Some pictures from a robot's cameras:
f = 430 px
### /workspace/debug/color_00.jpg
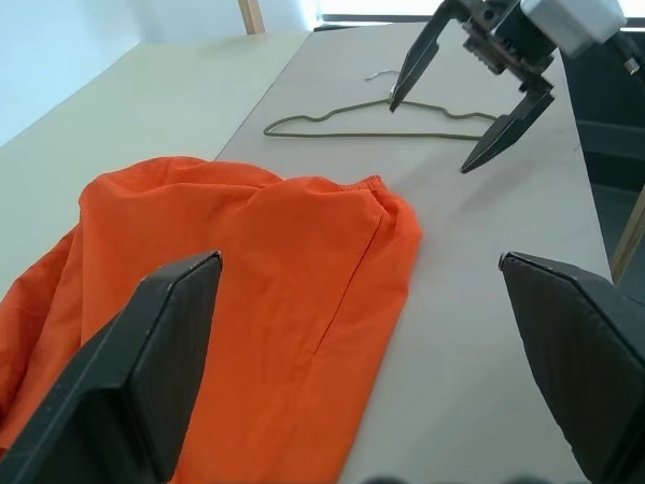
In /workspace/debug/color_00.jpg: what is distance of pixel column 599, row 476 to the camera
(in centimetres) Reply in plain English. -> Along the camera's viewing axis, pixel column 599, row 476 is 6.8 centimeters out.
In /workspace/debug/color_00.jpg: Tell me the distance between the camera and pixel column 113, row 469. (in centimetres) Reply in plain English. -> The camera sees pixel column 113, row 469 at a depth of 6.2 centimeters.
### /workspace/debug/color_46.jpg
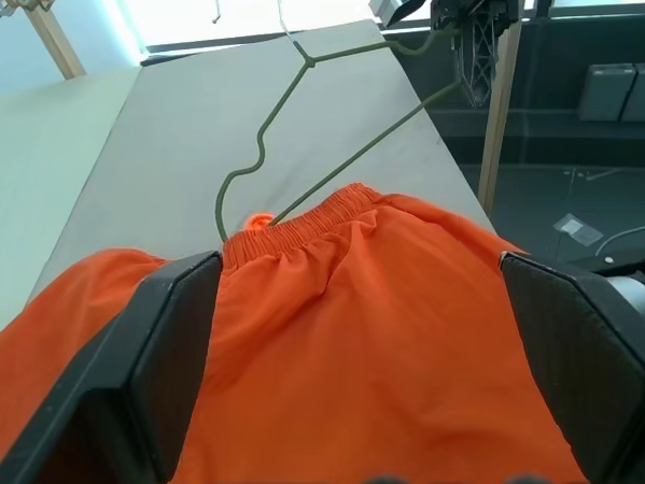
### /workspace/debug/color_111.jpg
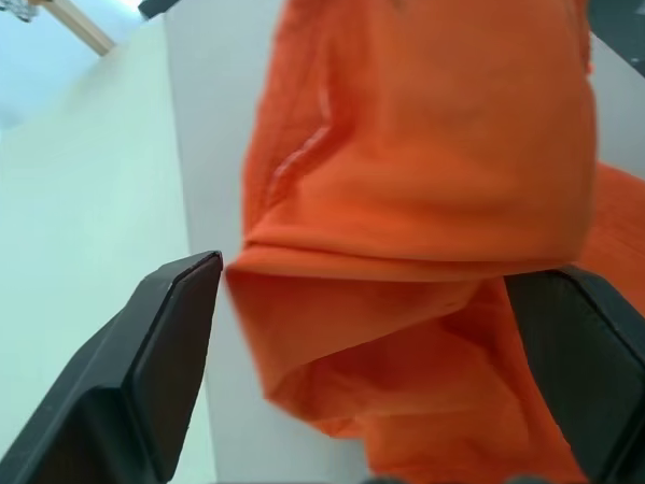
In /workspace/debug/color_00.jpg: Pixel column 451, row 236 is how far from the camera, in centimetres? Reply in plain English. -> The z-distance from the camera to pixel column 451, row 236 is 35.3 centimeters.
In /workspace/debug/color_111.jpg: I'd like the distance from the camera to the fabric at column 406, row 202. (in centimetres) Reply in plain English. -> The photo places the fabric at column 406, row 202 at a depth of 8.4 centimeters.
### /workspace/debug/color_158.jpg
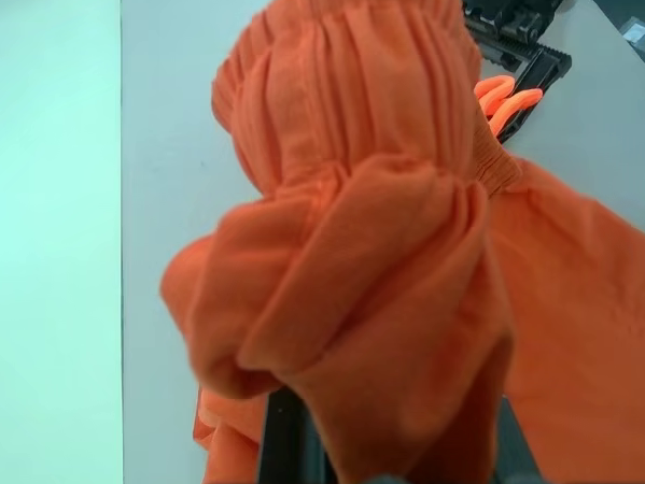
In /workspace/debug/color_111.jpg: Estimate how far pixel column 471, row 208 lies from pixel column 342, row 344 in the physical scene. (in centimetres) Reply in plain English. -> The estimated distance from pixel column 471, row 208 to pixel column 342, row 344 is 4.4 centimeters.
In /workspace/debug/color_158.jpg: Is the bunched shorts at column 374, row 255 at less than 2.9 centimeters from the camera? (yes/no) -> No
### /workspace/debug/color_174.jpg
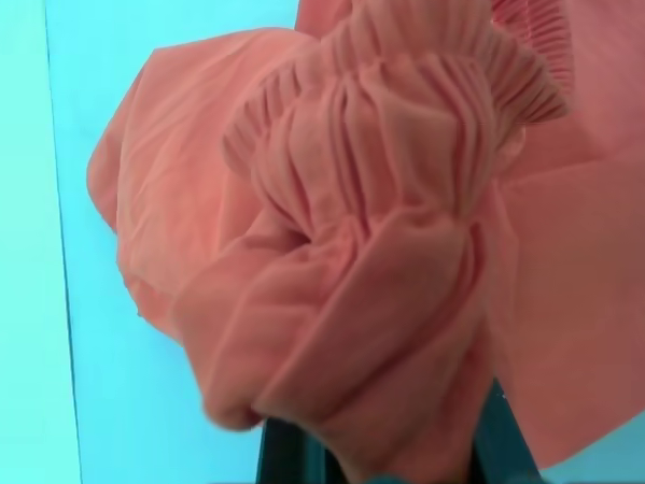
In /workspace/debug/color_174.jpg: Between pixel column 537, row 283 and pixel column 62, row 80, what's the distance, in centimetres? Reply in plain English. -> Measured point to point, pixel column 537, row 283 and pixel column 62, row 80 are 36.3 centimeters apart.
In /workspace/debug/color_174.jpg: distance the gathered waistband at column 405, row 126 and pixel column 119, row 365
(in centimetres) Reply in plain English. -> Measured in 3D, the distance from the gathered waistband at column 405, row 126 to pixel column 119, row 365 is 24.3 centimeters.
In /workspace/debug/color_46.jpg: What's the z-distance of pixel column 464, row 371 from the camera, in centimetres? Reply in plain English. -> The camera is separated from pixel column 464, row 371 by 23.9 centimeters.
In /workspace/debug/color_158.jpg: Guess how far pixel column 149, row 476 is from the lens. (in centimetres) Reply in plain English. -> The camera is separated from pixel column 149, row 476 by 26.9 centimeters.
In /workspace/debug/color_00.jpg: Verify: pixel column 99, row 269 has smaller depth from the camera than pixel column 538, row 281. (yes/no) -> No
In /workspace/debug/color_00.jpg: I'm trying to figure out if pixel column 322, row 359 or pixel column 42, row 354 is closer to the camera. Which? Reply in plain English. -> Between pixel column 322, row 359 and pixel column 42, row 354, the one that comes first in depth is pixel column 322, row 359.
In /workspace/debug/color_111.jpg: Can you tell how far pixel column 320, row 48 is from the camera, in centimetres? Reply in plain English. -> Seen from the camera, pixel column 320, row 48 lies at a depth of 10.8 centimeters.
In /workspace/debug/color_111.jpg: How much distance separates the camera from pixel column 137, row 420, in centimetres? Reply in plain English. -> Relative to the camera, pixel column 137, row 420 sits at a depth of 6.3 centimeters.
